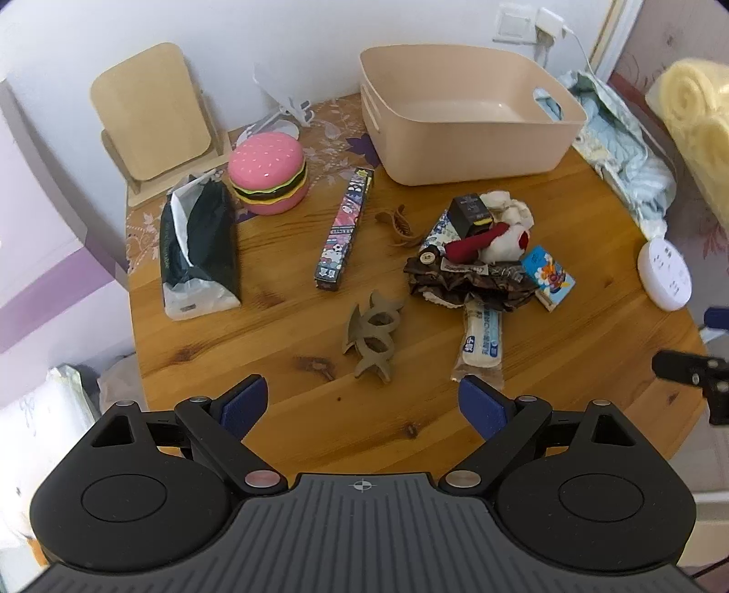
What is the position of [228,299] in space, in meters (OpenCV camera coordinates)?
(-0.135, -0.004, 0.258)

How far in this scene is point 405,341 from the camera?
25.9 centimetres

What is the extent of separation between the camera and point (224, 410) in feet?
0.288

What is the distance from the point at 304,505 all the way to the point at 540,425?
0.235ft

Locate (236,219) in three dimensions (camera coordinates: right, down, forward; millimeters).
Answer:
(-152, -102, 302)

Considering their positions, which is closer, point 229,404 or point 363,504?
point 363,504

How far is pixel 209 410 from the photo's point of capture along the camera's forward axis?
0.086 metres

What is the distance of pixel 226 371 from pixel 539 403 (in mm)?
257

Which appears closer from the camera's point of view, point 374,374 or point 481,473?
point 481,473

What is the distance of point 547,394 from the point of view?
0.759 ft

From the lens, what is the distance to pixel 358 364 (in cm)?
24.0

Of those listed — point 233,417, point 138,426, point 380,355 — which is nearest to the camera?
point 138,426

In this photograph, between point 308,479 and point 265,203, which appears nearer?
point 308,479

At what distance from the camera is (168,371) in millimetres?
244

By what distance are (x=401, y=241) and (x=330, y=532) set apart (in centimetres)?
27.4

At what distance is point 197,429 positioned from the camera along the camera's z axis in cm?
6.9

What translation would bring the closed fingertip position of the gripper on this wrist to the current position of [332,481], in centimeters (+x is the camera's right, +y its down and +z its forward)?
(-0.7, 0.7, -7.4)

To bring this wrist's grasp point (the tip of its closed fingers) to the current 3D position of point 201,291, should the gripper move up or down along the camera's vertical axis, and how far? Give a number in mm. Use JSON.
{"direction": "up", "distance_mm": 47}

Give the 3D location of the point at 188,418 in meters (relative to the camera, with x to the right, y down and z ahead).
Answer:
(-0.057, 0.037, 0.073)

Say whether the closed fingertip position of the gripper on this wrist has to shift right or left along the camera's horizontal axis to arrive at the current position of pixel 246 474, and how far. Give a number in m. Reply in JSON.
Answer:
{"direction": "left", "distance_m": 0.028}

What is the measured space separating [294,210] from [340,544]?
31.8 cm

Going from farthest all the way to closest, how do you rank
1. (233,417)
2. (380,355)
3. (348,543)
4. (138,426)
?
(380,355)
(233,417)
(138,426)
(348,543)

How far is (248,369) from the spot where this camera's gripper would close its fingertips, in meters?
0.161

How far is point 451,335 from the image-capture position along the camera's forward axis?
25.9 cm

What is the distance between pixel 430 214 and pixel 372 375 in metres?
0.186

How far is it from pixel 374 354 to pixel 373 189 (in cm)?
19.4

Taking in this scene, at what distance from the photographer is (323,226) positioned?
297 millimetres
